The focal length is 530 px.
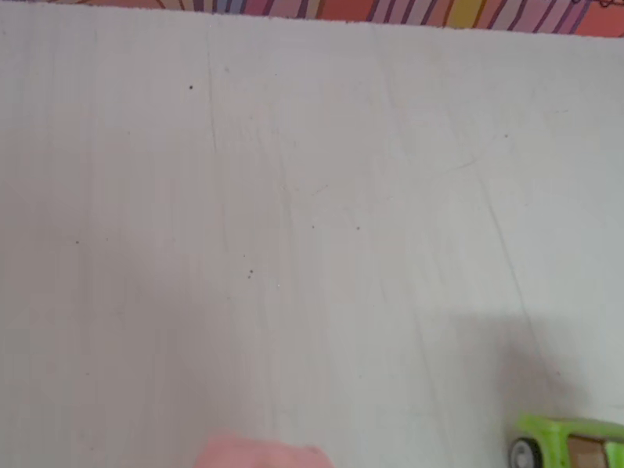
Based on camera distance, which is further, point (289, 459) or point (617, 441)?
point (617, 441)

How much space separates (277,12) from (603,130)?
28.8 cm

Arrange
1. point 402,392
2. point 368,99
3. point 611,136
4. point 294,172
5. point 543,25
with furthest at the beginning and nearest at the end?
point 543,25 > point 611,136 > point 368,99 > point 294,172 > point 402,392

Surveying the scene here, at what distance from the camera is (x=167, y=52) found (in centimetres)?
17.5

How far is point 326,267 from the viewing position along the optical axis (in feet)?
0.501

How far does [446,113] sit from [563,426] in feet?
0.349

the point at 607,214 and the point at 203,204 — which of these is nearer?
the point at 203,204

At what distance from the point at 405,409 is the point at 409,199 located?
0.206ft

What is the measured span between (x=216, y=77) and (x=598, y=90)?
149 mm

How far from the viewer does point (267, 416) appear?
128 millimetres

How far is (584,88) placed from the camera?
0.219 metres

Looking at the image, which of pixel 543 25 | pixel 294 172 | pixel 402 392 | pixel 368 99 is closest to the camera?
pixel 402 392

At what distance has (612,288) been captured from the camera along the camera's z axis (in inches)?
6.88

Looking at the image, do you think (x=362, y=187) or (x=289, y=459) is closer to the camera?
(x=289, y=459)

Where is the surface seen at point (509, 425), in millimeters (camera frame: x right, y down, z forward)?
(52, 48, 144)

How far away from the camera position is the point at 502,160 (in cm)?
19.0

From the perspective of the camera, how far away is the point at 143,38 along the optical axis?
17.5cm

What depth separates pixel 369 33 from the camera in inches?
8.02

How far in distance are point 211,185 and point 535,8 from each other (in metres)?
0.411

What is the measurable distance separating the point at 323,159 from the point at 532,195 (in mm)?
72

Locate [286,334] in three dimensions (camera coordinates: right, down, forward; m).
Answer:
(-0.007, 0.025, 0.140)

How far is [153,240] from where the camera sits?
0.143 metres

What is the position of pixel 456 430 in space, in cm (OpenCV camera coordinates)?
(3.7, 4.8, 13.9)
